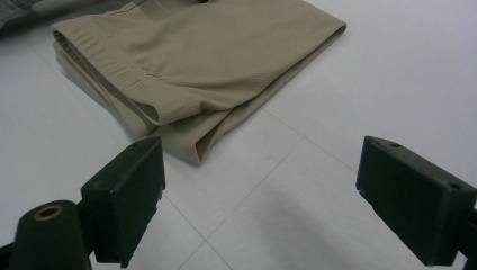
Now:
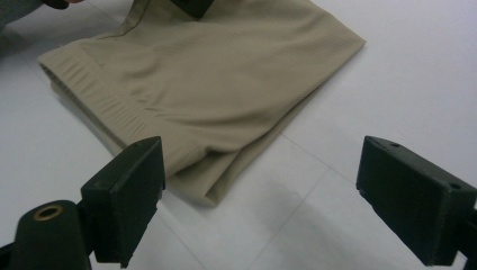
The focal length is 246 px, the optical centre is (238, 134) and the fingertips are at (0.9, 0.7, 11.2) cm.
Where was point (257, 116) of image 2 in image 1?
[247, 82]
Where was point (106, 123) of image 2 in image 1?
[112, 82]
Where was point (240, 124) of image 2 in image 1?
[232, 87]
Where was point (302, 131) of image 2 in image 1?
[283, 104]
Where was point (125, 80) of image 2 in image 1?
[131, 50]
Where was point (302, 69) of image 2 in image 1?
[287, 44]
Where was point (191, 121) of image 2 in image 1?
[188, 84]
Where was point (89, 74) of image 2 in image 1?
[99, 43]
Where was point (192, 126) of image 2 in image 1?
[190, 87]
